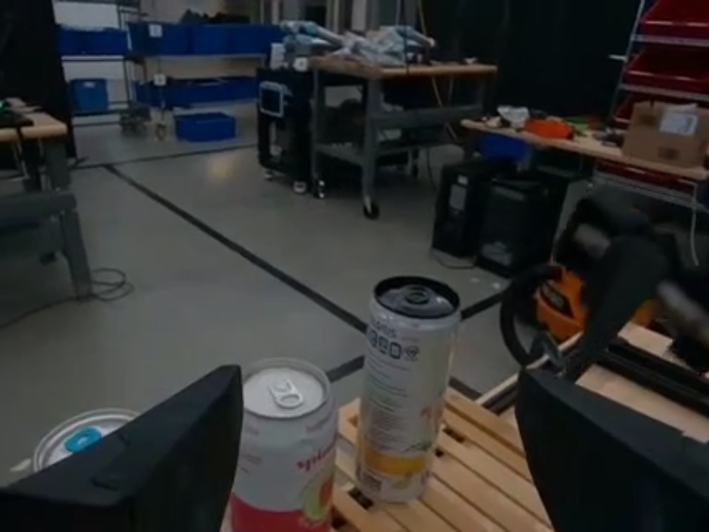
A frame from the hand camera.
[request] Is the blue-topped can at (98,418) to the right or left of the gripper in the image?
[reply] left
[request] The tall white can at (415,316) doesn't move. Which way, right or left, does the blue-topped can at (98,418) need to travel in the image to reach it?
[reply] right
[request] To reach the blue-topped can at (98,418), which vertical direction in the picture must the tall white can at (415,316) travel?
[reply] down
